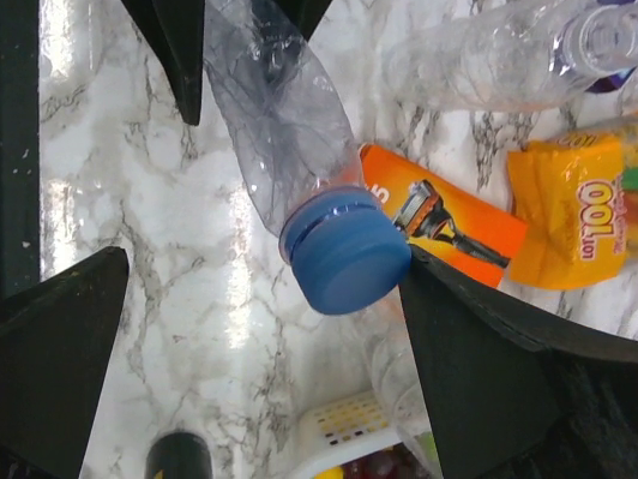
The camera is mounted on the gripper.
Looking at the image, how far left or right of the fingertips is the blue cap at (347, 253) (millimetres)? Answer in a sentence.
The left/right gap between the gripper fingers and the blue cap at (347, 253) measures 23 millimetres right.

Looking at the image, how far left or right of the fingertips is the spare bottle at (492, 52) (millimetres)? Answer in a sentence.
The left/right gap between the gripper fingers and the spare bottle at (492, 52) measures 124 millimetres right.

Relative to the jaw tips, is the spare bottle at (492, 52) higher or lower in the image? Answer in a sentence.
In the image, the spare bottle at (492, 52) appears higher than the jaw tips.

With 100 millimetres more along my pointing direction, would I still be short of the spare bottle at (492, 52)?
Yes

